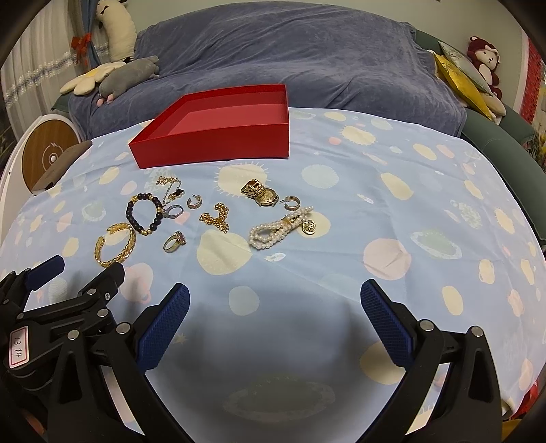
Estimate depth: point (308, 388). Report lengths in millimetres. Leave out the unit.
Answer: 107
Estimate depth: point (358, 280). Report lengths in millimetres. Leave out the unit.
Answer: 160
Estimate depth: point (281, 308). Report lengths in millimetres. Leave out the unit.
Answer: 148
